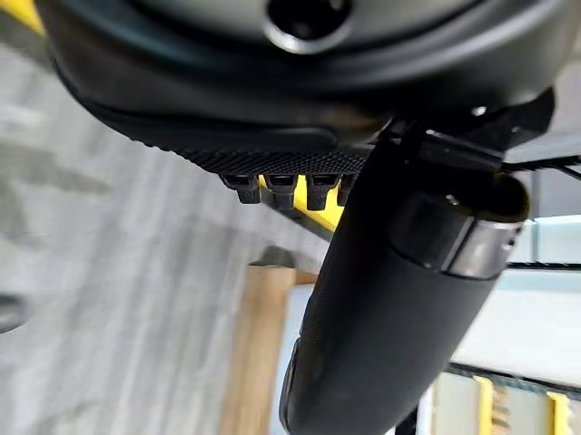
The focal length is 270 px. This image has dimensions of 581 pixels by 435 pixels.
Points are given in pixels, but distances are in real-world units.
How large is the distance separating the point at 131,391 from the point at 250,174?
0.738m

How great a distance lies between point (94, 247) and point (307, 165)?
62.8 cm

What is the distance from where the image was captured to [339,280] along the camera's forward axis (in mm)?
84

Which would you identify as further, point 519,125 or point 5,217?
point 5,217

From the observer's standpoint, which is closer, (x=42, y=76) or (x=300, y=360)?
(x=300, y=360)

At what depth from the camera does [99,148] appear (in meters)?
0.550

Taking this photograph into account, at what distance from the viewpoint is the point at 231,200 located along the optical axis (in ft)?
2.655

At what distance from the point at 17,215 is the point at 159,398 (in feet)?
1.642

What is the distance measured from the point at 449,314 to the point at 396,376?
2.8cm

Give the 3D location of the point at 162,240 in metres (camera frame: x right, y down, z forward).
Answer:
(-0.334, 0.028, 0.652)

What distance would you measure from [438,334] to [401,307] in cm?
1.4

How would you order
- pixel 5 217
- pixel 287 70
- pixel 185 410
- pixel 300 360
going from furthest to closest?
pixel 185 410, pixel 5 217, pixel 300 360, pixel 287 70

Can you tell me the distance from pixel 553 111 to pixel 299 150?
5.6cm

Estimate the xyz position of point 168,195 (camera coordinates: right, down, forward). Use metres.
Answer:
(-0.323, -0.080, 0.656)

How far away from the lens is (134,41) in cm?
4.5

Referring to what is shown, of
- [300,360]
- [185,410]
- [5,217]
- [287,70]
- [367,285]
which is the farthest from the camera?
[185,410]

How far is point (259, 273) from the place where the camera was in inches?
35.79

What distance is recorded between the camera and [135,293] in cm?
61.4

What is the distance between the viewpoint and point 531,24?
0.040 m

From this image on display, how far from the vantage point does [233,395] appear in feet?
2.754

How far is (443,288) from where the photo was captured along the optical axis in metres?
0.069

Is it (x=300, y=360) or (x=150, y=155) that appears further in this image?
(x=150, y=155)

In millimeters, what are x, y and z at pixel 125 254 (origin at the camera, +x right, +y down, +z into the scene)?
(-385, 55, 594)
